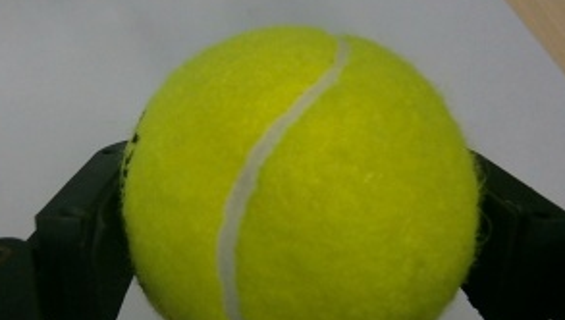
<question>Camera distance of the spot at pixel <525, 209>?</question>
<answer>7.5 centimeters</answer>
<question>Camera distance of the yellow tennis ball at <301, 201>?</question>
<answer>5.7 centimeters</answer>
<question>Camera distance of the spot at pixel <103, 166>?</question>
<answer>8.2 centimeters</answer>
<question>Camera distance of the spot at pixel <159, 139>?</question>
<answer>6.5 centimeters</answer>
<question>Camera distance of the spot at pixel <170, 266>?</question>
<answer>6.3 centimeters</answer>
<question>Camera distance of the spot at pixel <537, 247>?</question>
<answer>7.4 centimeters</answer>
